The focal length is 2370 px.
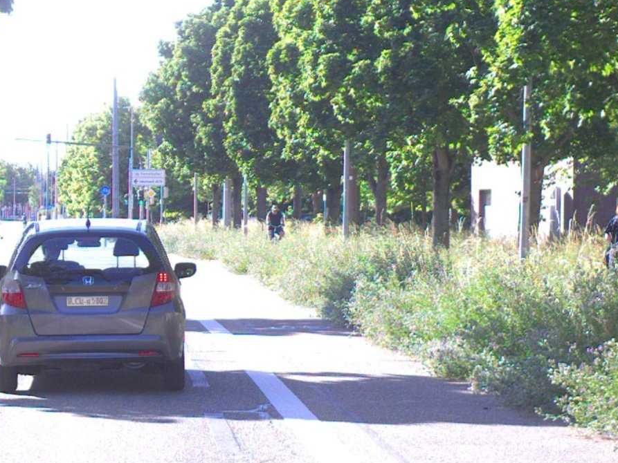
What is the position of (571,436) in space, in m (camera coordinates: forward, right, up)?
(16.80, 1.85, -1.43)

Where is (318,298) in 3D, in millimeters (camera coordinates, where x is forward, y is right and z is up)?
(39798, 163, -1122)

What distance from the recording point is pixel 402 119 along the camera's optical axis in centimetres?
6166

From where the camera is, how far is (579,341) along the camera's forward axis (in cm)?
1961

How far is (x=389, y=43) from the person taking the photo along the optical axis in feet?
167

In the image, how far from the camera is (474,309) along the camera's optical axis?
2382cm

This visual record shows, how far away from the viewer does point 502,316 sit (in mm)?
23848

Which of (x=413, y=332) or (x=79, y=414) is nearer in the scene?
(x=79, y=414)

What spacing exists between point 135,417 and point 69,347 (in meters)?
1.58

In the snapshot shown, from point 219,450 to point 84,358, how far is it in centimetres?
403

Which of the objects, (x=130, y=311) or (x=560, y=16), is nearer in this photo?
(x=130, y=311)

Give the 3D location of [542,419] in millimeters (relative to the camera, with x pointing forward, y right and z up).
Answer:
(17926, 1749, -1409)

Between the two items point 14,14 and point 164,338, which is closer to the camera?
point 164,338

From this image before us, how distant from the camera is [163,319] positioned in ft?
64.4

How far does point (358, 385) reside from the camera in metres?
21.8

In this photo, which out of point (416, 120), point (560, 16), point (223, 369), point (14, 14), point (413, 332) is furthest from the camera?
point (416, 120)

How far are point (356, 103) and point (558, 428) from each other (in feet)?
119

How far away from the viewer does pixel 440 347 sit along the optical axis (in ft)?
81.3

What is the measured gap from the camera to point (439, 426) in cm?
1745

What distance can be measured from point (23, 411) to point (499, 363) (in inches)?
163

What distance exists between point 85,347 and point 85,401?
492mm

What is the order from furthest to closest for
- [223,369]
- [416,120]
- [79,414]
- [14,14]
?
[416,120]
[14,14]
[223,369]
[79,414]

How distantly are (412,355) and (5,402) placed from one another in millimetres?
7512
